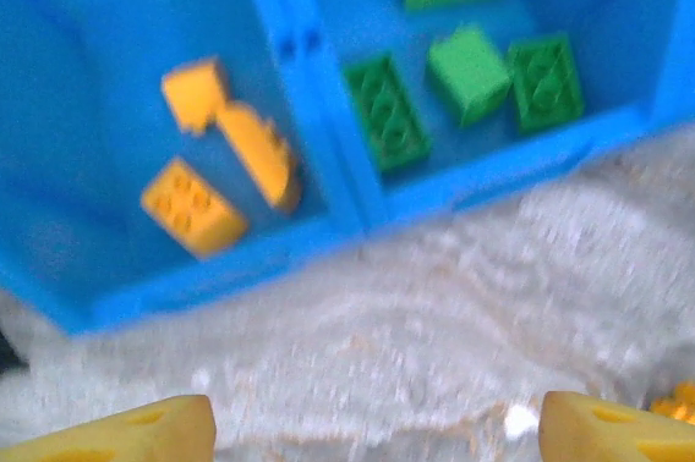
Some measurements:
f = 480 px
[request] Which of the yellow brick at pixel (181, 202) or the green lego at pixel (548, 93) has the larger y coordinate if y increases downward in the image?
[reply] the yellow brick
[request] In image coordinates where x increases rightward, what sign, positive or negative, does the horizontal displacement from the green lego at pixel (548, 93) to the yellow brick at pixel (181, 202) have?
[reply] negative
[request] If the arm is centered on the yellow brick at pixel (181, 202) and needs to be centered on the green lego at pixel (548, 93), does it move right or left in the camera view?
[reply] right
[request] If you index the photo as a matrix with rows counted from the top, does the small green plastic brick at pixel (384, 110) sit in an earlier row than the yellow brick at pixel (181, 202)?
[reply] yes
